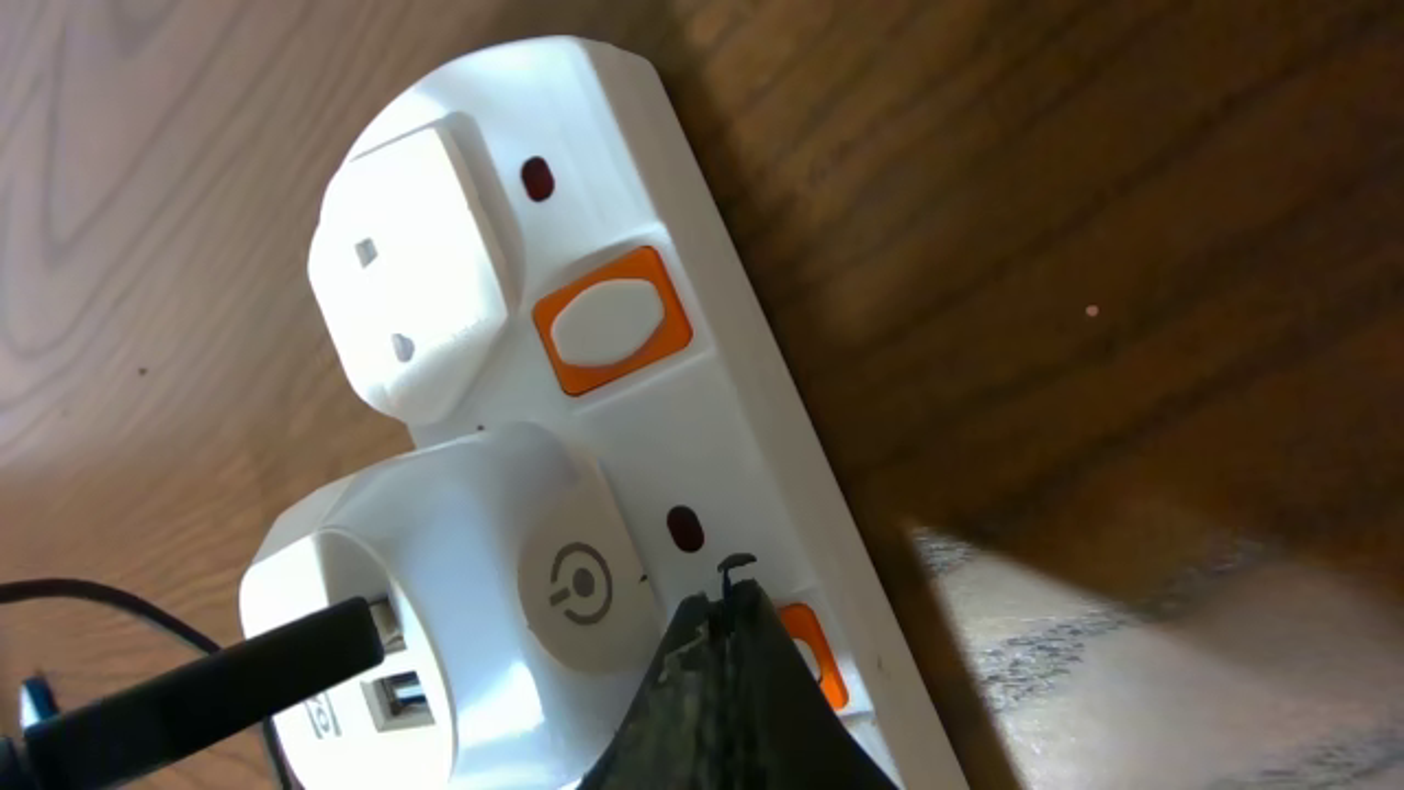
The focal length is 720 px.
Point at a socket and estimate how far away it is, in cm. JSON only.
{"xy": [472, 244], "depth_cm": 10.5}
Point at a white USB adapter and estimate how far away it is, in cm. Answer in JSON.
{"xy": [472, 604], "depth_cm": 7.8}
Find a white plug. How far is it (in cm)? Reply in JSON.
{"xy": [413, 271], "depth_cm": 11.5}
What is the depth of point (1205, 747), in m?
0.09
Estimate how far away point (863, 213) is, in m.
0.10
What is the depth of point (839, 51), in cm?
10.0
